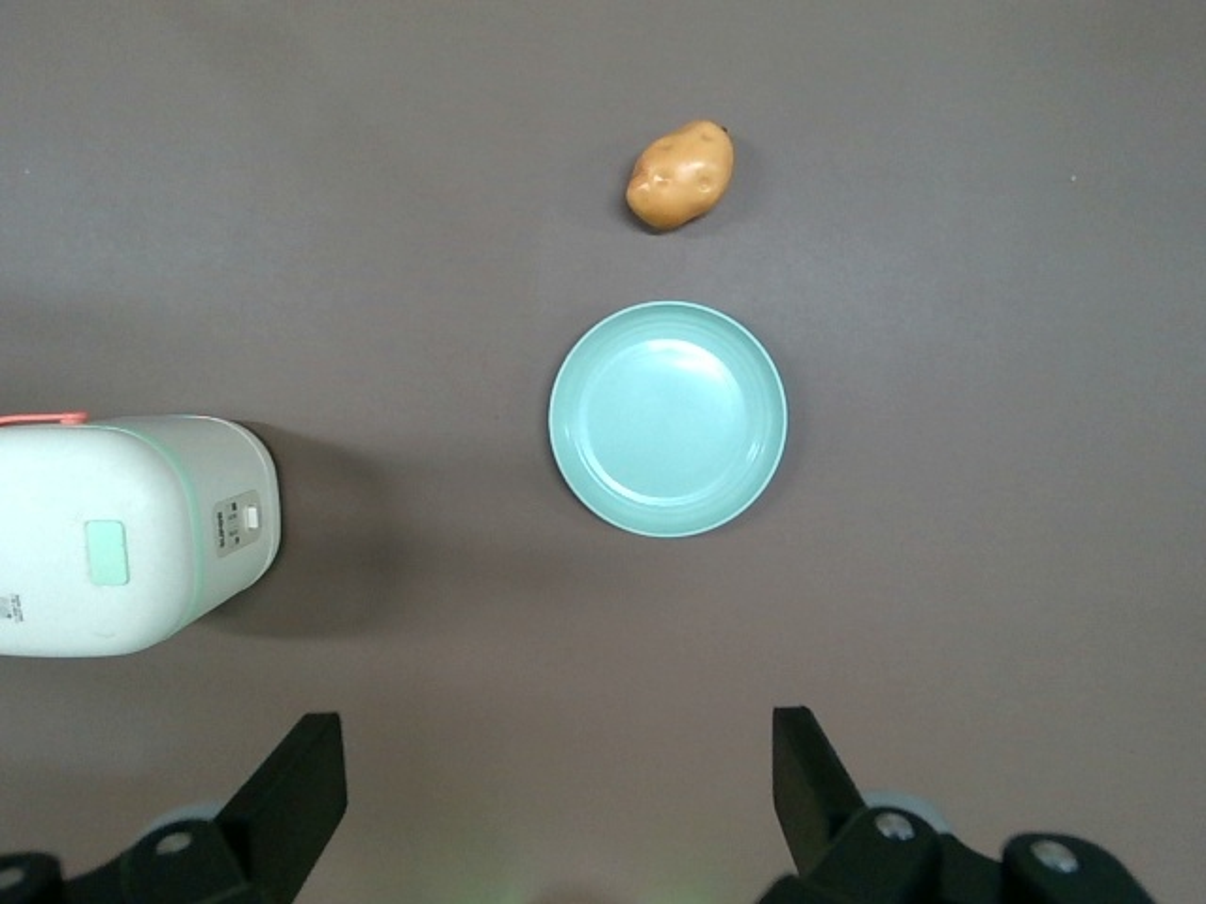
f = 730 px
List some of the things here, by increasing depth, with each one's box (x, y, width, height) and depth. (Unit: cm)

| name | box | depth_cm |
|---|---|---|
| brown potato | [626, 121, 109, 109] | 55.5 |
| turquoise plate | [548, 301, 240, 236] | 62.3 |

